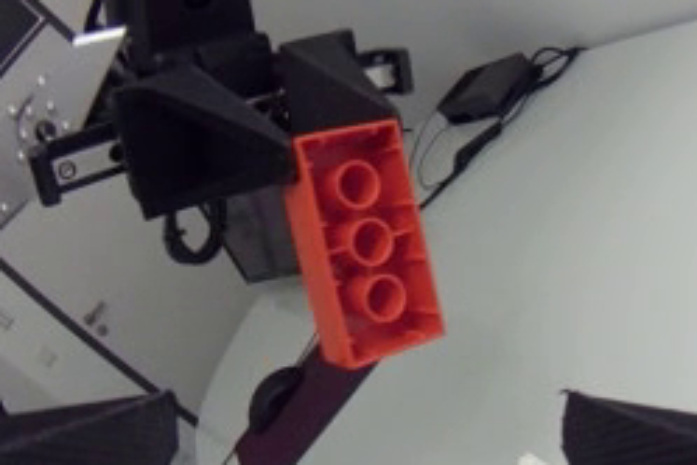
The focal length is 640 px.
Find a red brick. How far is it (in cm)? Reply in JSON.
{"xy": [368, 242], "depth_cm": 18.2}
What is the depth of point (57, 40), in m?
2.461
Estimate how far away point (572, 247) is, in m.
0.642
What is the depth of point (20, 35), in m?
2.412
